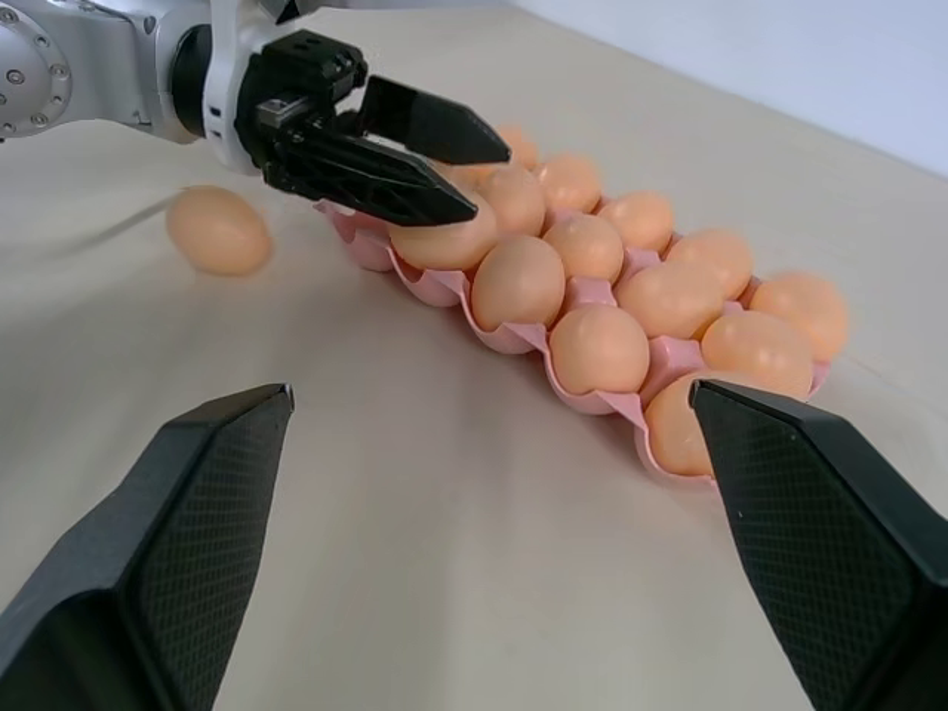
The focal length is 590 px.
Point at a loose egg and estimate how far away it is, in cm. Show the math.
Position in the image: (218, 230)
Edge pixels: (188, 262), (247, 203)
Span in the image = √((247 − 188)² + (262 − 203)²) = 83 px
Physical span ≈ 4.1 cm
Distance from the camera = focal length × physical span ÷ span in the image = 590 × 4.1 ÷ 83 = 29.1 cm
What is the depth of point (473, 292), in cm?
26.1
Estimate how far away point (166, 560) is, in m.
0.06
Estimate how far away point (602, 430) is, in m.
0.26
